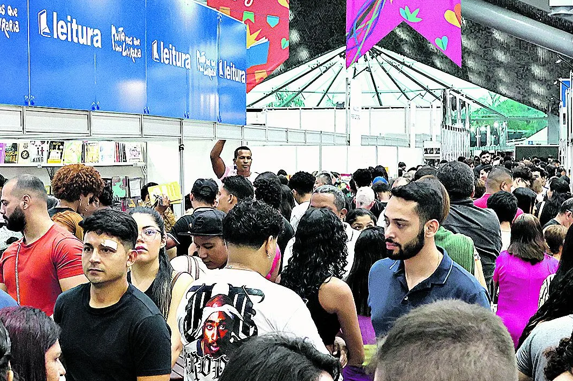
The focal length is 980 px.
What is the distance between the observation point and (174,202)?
9505 millimetres

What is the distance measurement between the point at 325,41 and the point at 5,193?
25.2m

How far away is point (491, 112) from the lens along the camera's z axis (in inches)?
1444

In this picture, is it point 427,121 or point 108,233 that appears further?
point 427,121

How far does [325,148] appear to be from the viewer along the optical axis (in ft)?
60.3

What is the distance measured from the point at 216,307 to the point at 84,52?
4.46 metres

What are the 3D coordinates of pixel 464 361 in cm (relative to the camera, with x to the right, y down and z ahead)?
(28, 27, 157)

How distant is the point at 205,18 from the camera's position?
9.63m

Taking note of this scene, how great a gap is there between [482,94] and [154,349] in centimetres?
3288

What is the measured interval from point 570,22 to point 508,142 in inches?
468

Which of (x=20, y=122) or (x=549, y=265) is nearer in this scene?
(x=549, y=265)

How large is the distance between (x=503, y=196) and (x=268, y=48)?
8.26 meters

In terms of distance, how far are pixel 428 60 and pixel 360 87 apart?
5.33 meters

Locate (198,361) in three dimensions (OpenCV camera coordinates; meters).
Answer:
(-0.26, 0.51, 2.93)

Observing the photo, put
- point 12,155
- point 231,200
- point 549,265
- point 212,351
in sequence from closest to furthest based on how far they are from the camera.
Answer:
point 212,351, point 549,265, point 231,200, point 12,155

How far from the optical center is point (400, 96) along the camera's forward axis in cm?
2808

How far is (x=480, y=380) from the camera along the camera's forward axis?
1.56 meters

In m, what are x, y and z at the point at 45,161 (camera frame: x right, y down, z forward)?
(-2.55, -0.30, 10.38)

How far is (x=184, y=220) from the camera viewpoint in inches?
226

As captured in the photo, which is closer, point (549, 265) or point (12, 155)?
point (549, 265)

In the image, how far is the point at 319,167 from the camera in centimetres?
1668

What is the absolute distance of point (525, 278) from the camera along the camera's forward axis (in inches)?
202

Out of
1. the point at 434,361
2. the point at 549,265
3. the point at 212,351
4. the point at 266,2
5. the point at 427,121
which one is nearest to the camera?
the point at 434,361
